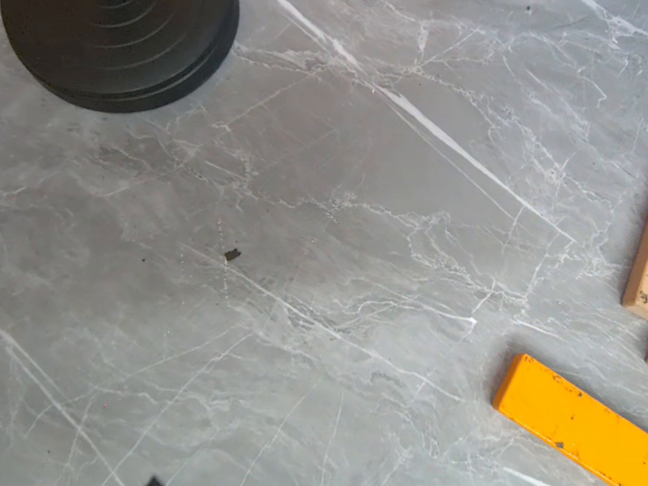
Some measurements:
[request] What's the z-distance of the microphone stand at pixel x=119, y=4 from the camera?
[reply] Estimated at 268 mm.
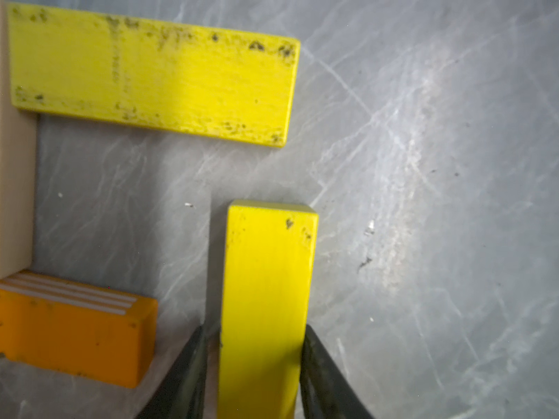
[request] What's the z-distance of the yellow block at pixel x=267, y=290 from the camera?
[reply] Estimated at 78 mm.
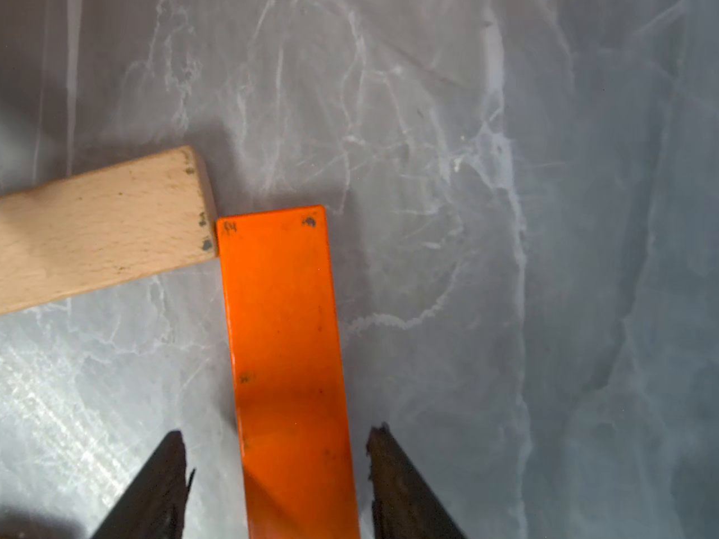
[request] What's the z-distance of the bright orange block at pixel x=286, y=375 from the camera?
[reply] Estimated at 100 mm.
